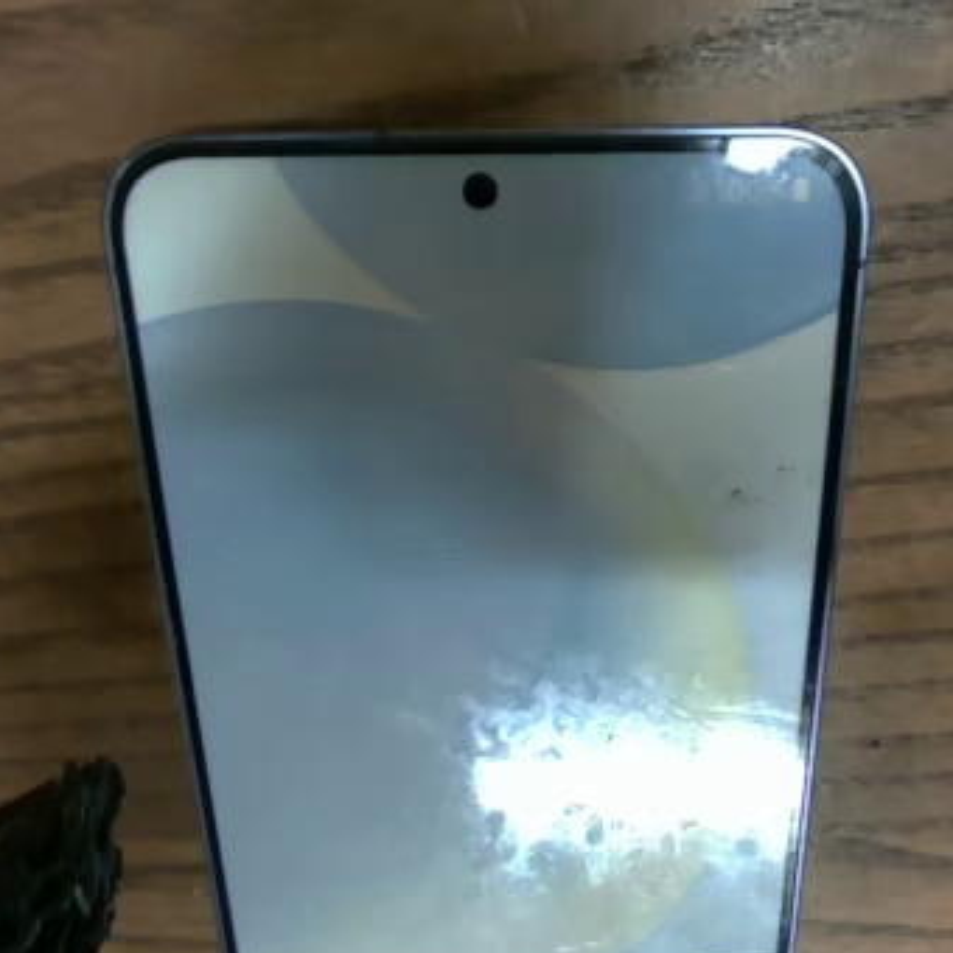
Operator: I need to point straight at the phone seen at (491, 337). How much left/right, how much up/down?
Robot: Left by 0.6 cm, up by 4.7 cm
